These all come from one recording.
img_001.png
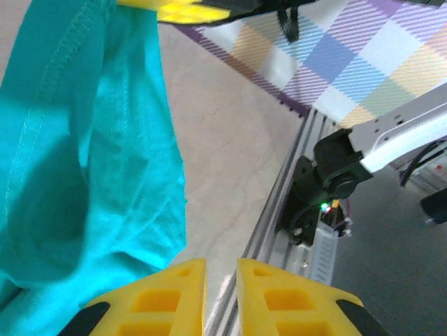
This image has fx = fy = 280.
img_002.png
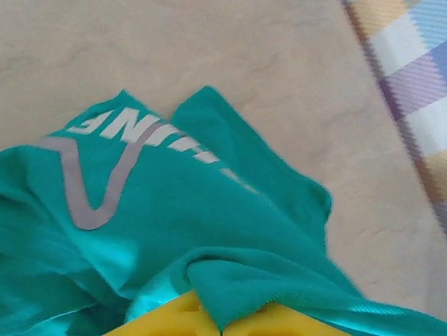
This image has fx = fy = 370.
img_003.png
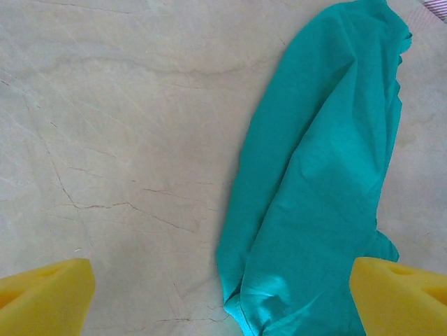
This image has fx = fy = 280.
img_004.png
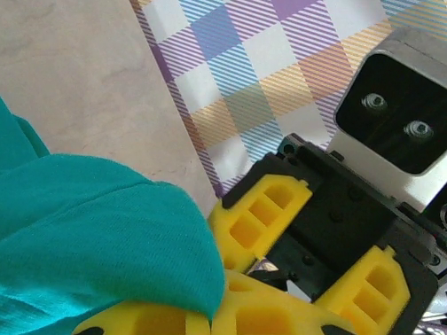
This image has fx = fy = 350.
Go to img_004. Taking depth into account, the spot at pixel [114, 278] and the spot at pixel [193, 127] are 74.7cm apart.
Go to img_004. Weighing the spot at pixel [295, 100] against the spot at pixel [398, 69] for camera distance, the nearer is the spot at pixel [398, 69].
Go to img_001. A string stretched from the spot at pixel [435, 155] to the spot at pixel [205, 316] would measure 65.0cm.
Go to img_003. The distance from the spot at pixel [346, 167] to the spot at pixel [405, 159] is 19.2cm.
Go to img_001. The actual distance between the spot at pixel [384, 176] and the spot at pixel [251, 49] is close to 46.7cm.
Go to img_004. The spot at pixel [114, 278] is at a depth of 7.1cm.
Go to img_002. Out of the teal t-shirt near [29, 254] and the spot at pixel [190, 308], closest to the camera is the spot at pixel [190, 308].
